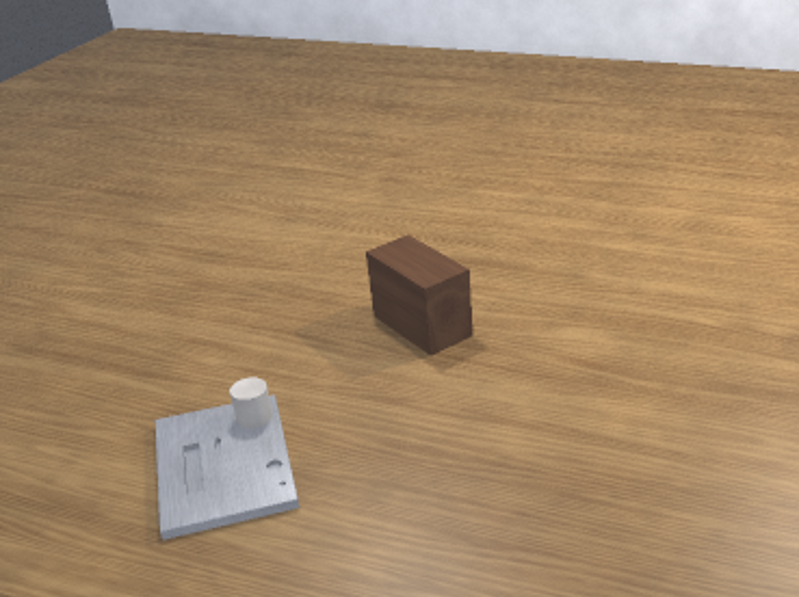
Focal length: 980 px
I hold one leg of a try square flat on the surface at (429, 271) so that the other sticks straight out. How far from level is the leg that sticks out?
Roughly 89°

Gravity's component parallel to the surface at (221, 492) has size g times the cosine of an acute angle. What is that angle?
Roughly 90°

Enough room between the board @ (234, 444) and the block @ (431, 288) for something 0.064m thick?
Yep

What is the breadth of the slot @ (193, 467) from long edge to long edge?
Roughly 0.013m

